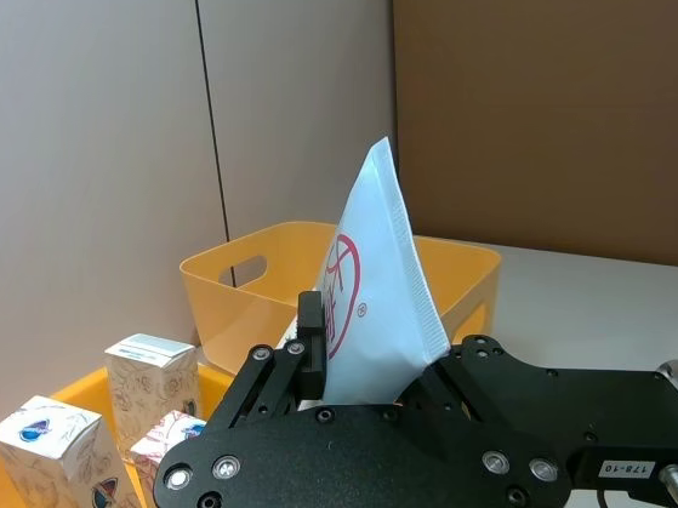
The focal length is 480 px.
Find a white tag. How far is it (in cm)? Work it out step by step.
Pixel: (638, 471)
Opposite edges: (600, 469), (651, 469)
Apparent span = 651 - 600 = 51 px
Actual span ≈ 1.9 cm
Depth = focal length · actual span / apparent span = 480 · 1.9 / 51 = 17.9 cm
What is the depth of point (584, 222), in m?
0.758
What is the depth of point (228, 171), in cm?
58.9
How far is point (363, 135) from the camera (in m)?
0.846
